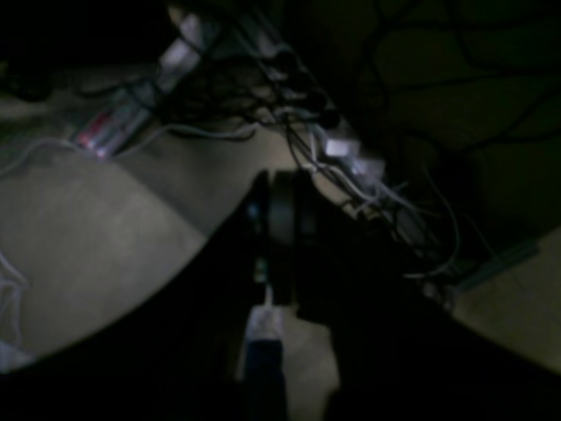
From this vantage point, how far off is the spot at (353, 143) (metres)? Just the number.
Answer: 0.570
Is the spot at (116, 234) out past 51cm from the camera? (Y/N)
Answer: Y
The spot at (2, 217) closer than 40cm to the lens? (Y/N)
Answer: N
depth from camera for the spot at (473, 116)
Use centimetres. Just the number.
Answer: 62.6
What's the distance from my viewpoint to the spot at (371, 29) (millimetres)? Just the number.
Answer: 565
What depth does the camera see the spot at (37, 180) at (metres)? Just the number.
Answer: 0.688
